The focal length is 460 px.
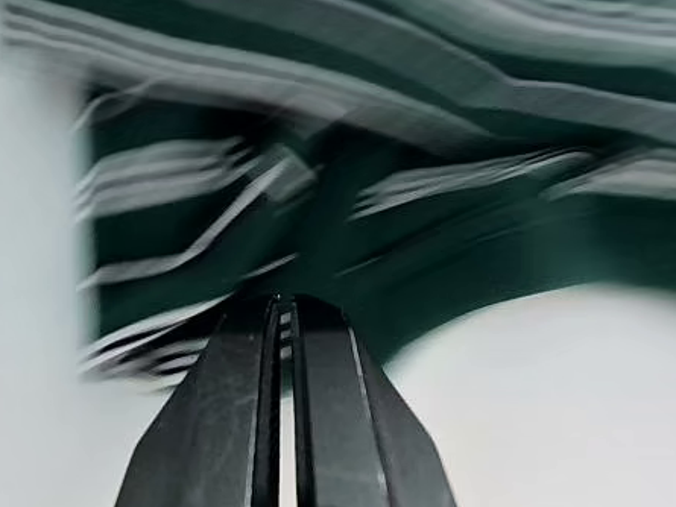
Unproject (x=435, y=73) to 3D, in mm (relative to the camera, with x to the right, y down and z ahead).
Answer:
(25, -46, 126)

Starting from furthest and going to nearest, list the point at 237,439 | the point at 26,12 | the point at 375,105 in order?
the point at 375,105, the point at 26,12, the point at 237,439

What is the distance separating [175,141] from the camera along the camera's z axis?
11.1cm

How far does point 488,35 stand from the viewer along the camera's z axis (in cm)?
12.6

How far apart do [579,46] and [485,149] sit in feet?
0.114

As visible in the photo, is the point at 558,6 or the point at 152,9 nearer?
the point at 152,9

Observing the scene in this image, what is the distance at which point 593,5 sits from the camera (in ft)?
0.458

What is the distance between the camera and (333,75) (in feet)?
0.379

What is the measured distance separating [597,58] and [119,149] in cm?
13.0

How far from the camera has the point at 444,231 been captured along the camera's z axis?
143 mm

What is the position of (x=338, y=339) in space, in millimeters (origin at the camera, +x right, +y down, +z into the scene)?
(0, 13, 71)

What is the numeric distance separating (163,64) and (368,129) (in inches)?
2.15

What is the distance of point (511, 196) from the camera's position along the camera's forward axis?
0.485 ft

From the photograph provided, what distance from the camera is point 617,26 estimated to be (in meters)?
0.139

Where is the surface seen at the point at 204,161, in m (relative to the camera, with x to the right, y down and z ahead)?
(-0.034, -0.023, 0.114)

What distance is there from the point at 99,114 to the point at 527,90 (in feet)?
0.371

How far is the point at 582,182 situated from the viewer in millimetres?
153

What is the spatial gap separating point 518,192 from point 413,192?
34 millimetres

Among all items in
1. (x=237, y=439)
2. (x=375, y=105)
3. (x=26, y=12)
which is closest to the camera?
(x=237, y=439)

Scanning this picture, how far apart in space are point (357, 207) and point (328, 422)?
0.081 metres

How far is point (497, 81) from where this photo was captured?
13.3cm

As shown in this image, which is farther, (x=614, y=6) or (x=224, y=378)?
(x=614, y=6)

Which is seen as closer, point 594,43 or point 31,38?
point 31,38
